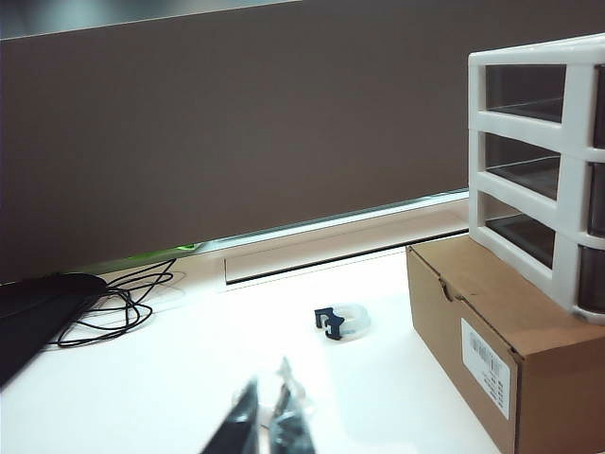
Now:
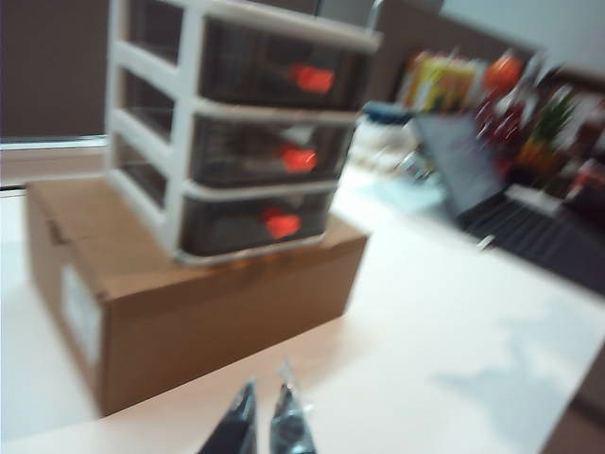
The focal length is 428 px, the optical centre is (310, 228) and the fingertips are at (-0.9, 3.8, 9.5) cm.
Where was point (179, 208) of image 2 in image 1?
[575, 261]
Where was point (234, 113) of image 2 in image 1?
out of view
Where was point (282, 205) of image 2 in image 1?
out of view
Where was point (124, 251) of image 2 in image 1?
[517, 306]
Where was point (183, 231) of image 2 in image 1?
[580, 284]
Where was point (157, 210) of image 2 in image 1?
[540, 263]
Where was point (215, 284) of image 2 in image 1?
out of view
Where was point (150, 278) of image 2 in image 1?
[556, 334]
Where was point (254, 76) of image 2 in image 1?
out of view
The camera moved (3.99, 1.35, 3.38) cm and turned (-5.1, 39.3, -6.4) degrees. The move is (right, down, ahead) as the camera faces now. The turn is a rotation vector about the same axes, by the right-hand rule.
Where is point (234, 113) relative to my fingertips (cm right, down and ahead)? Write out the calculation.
Same point in image 1: out of view, so can't triangulate
Depth ≈ 25.4 cm
Right of the camera = (x − centre x) × depth / focal length = (234 − 310) × 25.4 / 428 = -4.5 cm
Down from the camera = (y − centre y) × depth / focal length = (113 − 228) × 25.4 / 428 = -6.8 cm
Offset = (right, down, depth) − fingertips = (-4.5, -6.8, 25.4) − (-0.9, 3.8, 9.5) = (-3.6, -10.6, 15.9) cm
Between the fingers? no
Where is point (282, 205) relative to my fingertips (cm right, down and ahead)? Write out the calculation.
Same point in image 1: out of view, so can't triangulate
Depth ≈ 32.4 cm
Right of the camera = (x − centre x) × depth / focal length = (282 − 310) × 32.4 / 428 = -2.1 cm
Down from the camera = (y − centre y) × depth / focal length = (205 − 228) × 32.4 / 428 = -1.7 cm
Offset = (right, down, depth) − fingertips = (-2.1, -1.7, 32.4) − (-0.9, 3.8, 9.5) = (-1.2, -5.5, 22.9) cm
Between the fingers? no
